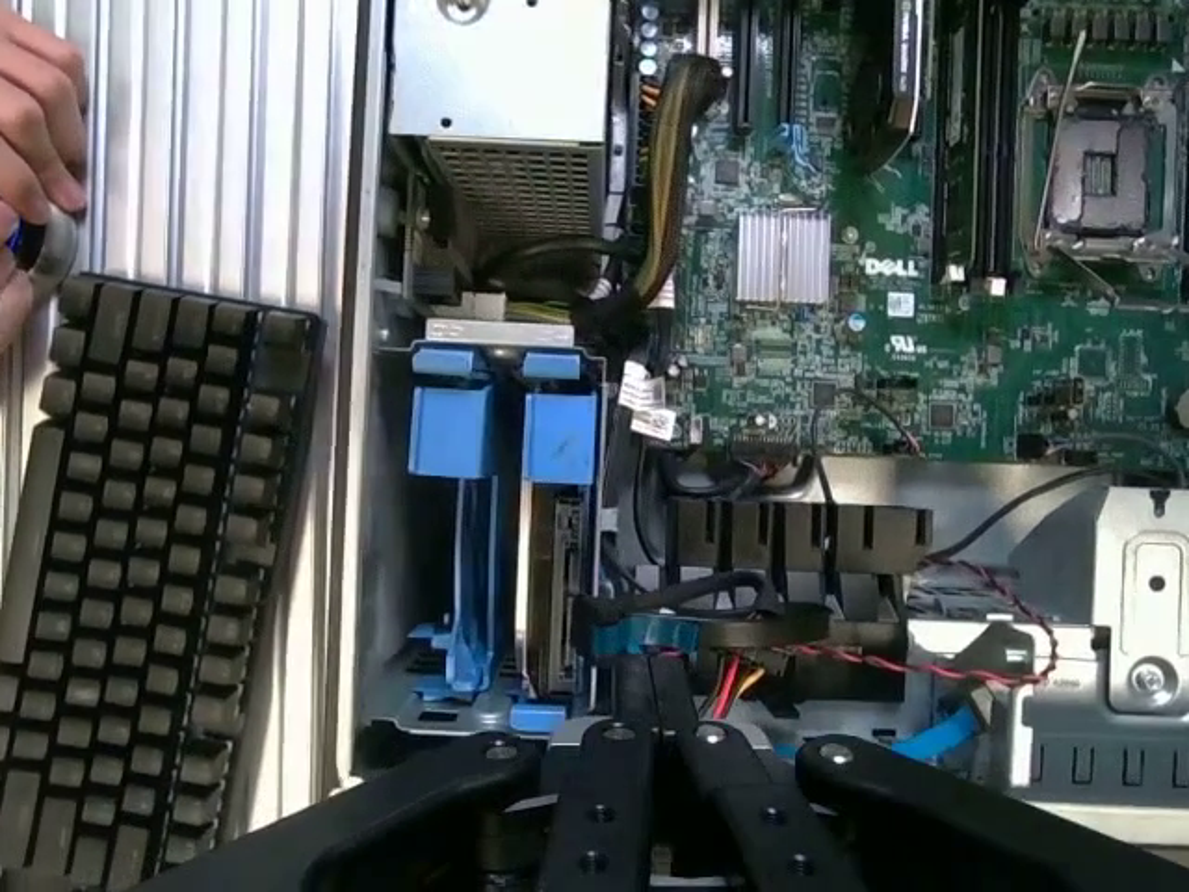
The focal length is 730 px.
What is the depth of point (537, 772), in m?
0.100
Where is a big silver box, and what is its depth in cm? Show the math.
Location: (502, 82)
Edge pixels: (391, 117), (604, 121)
Size in pixels = sqrt((604 - 391)^2 + (121 - 117)^2) = 213 px
Actual size ≈ 6.2 cm
Distance = focal length * actual size / size in pixels = 730 * 6.2 / 213 = 21.2 cm
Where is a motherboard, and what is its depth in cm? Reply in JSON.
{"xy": [935, 209], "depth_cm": 35.5}
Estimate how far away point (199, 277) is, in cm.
38.0
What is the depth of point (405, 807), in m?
0.087
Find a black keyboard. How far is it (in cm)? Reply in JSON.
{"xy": [158, 497], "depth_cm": 34.4}
